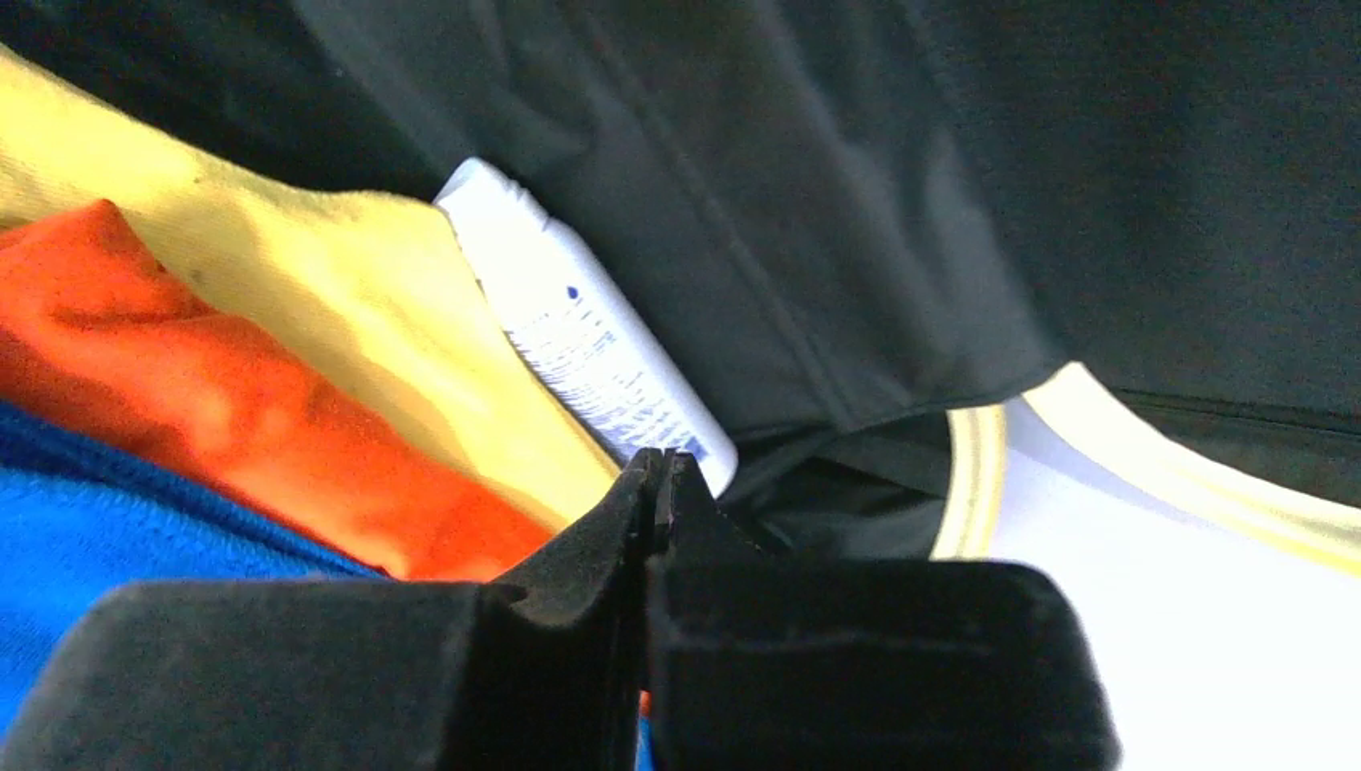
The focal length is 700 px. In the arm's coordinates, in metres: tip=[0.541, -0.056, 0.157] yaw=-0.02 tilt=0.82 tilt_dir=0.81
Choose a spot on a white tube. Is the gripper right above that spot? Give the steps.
White tube: at (583, 341)
Going straight down, the gripper lands at: (503, 369)
Gap right in the picture: about 0.029 m
Gap up in the picture: about 0.005 m
Picture right, in the arm's axes = (cos(yaw), sin(yaw)) = (cos(-0.02), sin(-0.02)) = (1.000, -0.020)
Picture up, in the arm's axes = (-sin(yaw), cos(yaw)) = (0.020, 1.000)
Move = gap right * picture right + gap up * picture up = 0.029 * (1.000, -0.020) + 0.005 * (0.020, 1.000) = (0.029, 0.004) m
Goal = tip + move = (0.541, -0.056) + (0.029, 0.004) = (0.570, -0.052) m
Distance to move = sqrt(0.029^2 + 0.004^2) = 0.029 m
Lined up (within 0.02 m)? 0.029 >= 0.02, so no
